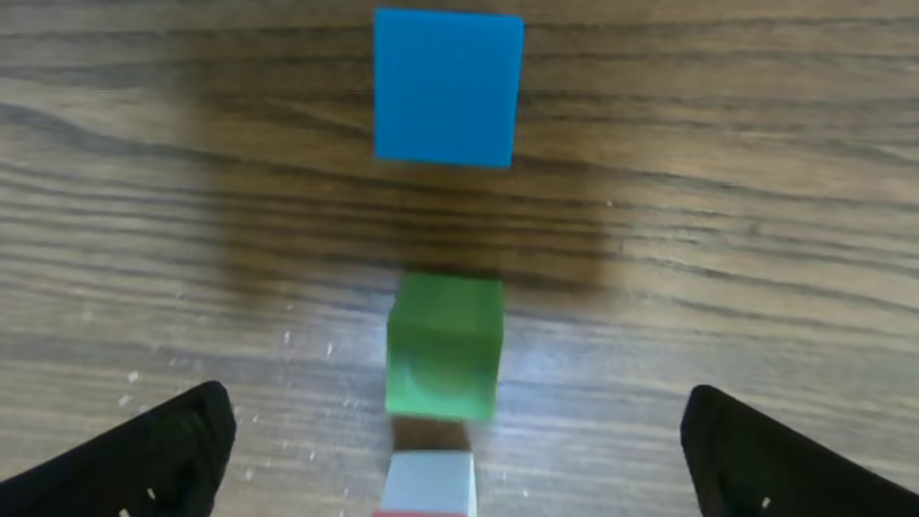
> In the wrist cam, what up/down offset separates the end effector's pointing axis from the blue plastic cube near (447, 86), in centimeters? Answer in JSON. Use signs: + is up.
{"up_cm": 6.2}
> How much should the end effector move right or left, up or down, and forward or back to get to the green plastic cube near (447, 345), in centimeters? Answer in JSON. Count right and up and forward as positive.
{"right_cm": -0.3, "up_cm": 0.9, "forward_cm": 1.0}
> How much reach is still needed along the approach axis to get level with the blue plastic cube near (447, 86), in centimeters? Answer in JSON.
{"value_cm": 1.7}
